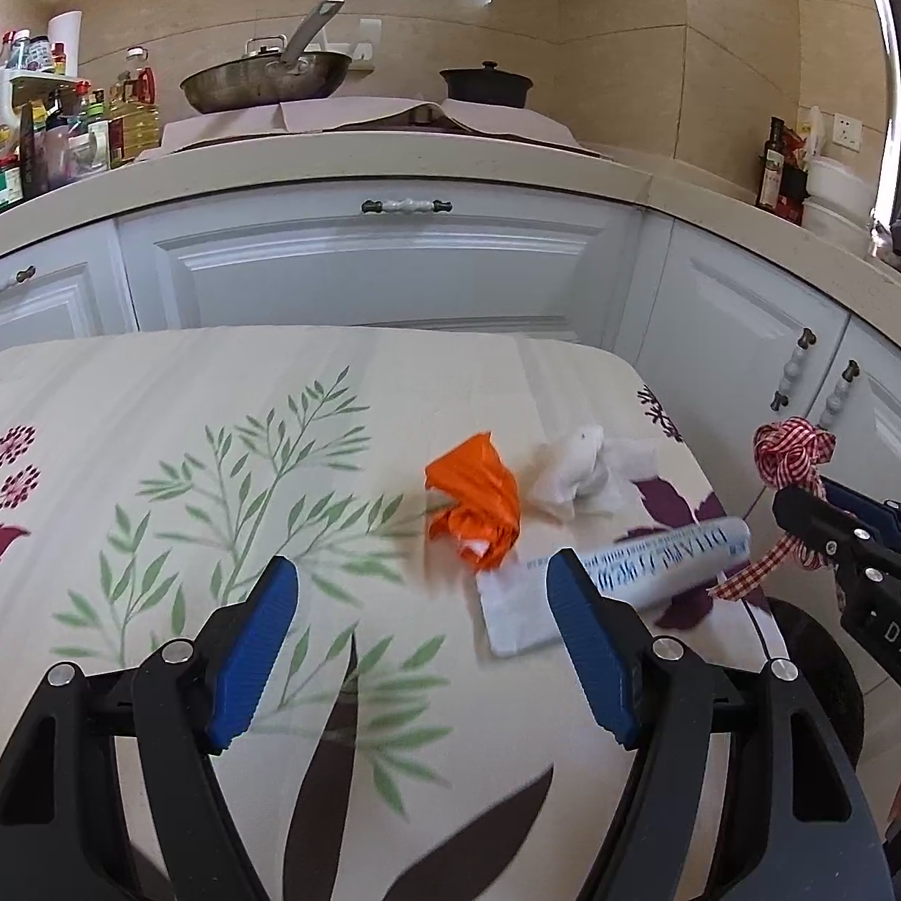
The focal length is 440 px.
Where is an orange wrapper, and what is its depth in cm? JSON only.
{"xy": [476, 501], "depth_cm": 18.1}
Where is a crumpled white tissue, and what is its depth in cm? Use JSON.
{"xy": [587, 465], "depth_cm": 20.7}
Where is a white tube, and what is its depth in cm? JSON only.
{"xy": [666, 551], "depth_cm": 16.8}
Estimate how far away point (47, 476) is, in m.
0.21
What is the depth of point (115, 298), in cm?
47.2
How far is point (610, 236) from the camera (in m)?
0.62
